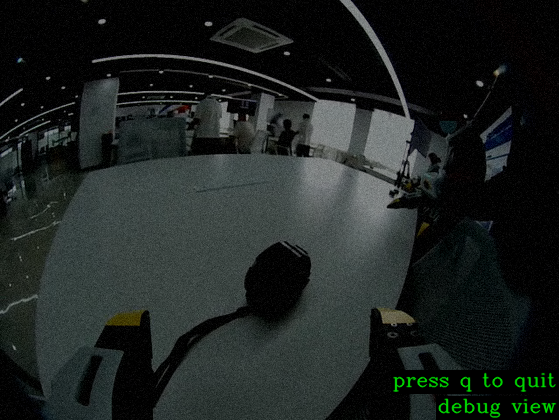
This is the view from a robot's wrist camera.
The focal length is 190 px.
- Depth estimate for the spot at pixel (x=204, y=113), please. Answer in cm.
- Roughly 242.6cm.
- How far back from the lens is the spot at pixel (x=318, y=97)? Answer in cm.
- Roughly 548.8cm.
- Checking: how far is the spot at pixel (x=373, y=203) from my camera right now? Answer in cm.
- Roughly 69.2cm.
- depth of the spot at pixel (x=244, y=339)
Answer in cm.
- Roughly 17.6cm.
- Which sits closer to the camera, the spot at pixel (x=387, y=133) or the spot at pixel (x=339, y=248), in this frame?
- The spot at pixel (x=339, y=248).
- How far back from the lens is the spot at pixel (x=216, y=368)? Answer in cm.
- Roughly 13.6cm.
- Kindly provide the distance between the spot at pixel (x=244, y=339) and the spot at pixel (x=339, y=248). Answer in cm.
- Roughly 26.5cm.
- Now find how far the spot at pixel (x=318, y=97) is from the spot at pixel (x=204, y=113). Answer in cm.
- Roughly 493.9cm.
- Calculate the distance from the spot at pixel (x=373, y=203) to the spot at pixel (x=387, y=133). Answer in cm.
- Roughly 546.2cm.
